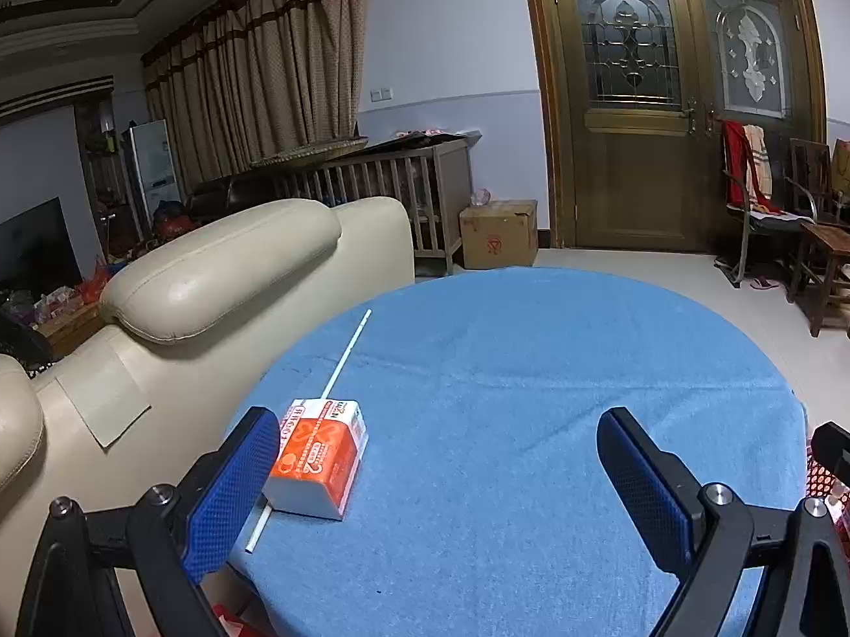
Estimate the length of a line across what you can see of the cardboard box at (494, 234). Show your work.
Actual span ≈ 47.1 cm
Endpoints: (462, 235), (536, 233)
Span in pixels = √((536 − 462)² + (235 − 233)²) = 74 px
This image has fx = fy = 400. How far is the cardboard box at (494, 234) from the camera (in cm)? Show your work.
Distance = focal length × actual span ÷ span in pixels = 400 × 47.1 ÷ 74 = 254.6 cm
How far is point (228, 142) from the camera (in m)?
3.17
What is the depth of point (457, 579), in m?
0.30
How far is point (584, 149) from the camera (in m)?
2.43
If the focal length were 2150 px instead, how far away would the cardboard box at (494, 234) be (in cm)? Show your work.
Distance = focal length × actual span ÷ span in pixels = 2150 × 47.1 ÷ 74 = 1368.4 cm
